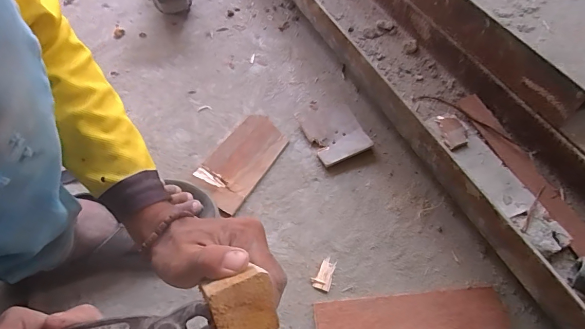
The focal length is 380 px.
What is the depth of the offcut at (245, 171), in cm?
52.6
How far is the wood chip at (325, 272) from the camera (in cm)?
43.5
